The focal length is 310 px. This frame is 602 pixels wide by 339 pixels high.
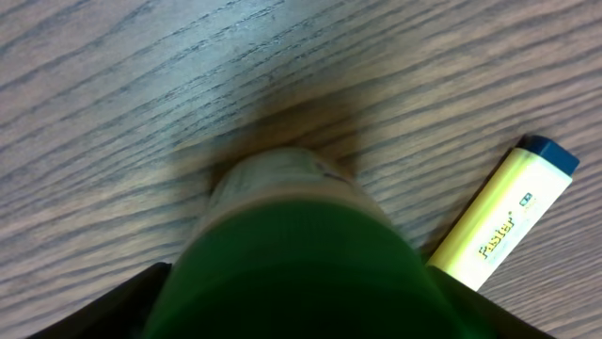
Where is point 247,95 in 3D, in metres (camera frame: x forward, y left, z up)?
(0.118, 0.020, 0.028)

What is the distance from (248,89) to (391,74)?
2.21 inches

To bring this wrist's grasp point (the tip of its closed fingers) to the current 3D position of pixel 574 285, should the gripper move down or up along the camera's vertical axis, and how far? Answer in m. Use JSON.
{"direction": "down", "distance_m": 0.025}

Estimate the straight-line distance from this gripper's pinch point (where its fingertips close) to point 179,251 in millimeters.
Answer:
66

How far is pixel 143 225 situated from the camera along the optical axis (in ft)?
0.426

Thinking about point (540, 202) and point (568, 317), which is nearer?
point (540, 202)

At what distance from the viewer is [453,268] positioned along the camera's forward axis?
0.437 ft

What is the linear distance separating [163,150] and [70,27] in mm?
52

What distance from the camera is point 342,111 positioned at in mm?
122

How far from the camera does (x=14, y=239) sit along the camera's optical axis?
0.127 meters

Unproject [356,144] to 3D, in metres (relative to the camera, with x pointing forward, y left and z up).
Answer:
(0.126, -0.024, 0.010)

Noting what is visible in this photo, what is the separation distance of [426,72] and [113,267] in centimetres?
15.7

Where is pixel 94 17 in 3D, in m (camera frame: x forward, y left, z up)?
(0.107, 0.072, 0.053)

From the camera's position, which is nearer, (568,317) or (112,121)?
(112,121)

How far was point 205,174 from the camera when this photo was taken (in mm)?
125

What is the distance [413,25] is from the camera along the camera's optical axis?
115 mm

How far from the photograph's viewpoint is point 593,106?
12.9 cm

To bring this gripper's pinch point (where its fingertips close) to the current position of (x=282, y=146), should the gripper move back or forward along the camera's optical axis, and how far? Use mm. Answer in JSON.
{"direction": "forward", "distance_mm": 30}

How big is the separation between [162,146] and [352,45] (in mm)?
84

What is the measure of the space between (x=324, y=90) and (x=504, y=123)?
78mm

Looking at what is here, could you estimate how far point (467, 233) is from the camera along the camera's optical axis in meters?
0.132

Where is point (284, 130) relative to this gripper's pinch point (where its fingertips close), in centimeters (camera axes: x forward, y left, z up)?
(2.8, 0.5, 5.0)

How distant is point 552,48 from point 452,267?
0.323 feet

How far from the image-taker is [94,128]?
0.117m

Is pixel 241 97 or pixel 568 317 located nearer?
pixel 241 97
